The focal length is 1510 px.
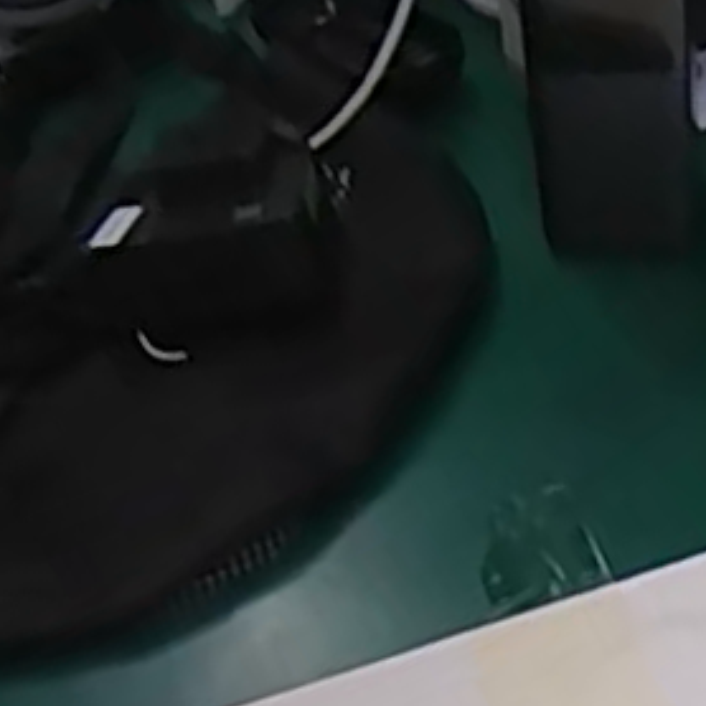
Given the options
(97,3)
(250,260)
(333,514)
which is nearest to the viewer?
(333,514)

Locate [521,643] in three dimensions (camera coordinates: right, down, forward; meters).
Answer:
(0.045, 0.078, 0.403)

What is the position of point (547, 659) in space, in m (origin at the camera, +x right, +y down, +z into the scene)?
(0.051, 0.080, 0.396)

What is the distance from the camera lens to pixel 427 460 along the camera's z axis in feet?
1.485

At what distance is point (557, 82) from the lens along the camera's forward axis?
1.592ft

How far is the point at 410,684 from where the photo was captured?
0.398 m

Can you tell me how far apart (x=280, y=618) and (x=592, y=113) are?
0.192 meters

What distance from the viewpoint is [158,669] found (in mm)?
418

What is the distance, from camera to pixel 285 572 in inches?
17.21

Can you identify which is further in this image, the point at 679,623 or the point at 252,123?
the point at 252,123

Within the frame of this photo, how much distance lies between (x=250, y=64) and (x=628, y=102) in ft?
0.722

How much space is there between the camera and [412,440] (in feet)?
1.521

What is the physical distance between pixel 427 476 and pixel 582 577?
57 millimetres

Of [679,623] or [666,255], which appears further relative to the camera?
[666,255]

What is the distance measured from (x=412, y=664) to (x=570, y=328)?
14.2 cm

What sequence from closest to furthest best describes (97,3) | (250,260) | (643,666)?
(643,666) → (250,260) → (97,3)

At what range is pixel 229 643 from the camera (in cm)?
42.0

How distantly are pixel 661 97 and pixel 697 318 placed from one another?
76 mm

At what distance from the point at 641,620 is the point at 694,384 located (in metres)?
0.106

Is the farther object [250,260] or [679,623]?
[250,260]

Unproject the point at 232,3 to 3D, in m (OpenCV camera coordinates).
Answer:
(-0.059, -0.172, 0.742)

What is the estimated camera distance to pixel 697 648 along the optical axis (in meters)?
0.393

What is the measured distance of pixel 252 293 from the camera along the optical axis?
51.5cm
